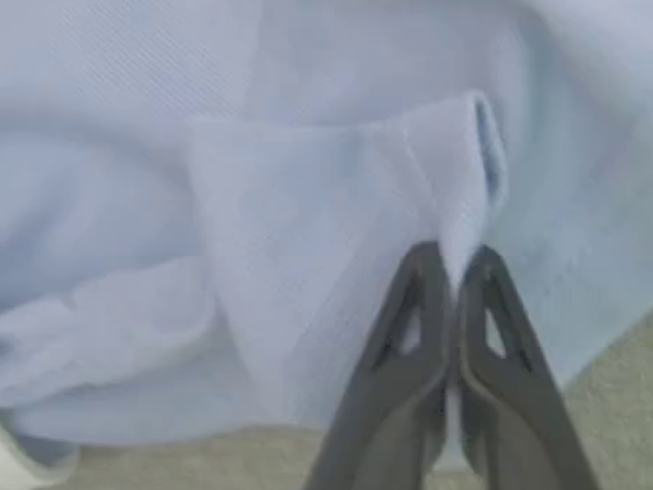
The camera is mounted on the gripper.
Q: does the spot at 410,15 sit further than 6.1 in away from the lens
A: no
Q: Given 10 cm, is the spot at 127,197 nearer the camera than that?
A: no
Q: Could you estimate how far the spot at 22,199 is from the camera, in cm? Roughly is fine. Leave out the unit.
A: 16
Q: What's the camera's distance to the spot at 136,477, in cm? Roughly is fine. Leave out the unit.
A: 19
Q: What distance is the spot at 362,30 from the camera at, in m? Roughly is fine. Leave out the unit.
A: 0.12
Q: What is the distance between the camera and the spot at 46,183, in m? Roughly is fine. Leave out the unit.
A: 0.16
